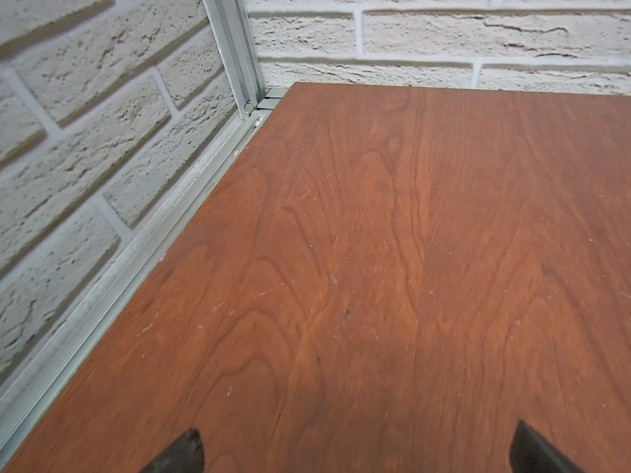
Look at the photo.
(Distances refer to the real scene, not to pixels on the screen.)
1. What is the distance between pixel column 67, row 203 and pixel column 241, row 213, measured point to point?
about 12.8 cm
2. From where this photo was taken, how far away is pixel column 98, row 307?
about 27.7 cm
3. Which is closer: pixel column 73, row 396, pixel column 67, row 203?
pixel column 73, row 396
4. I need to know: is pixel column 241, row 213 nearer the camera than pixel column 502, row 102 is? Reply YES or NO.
YES
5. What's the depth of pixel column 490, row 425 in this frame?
about 13.3 cm
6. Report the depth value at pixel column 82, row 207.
about 28.1 cm
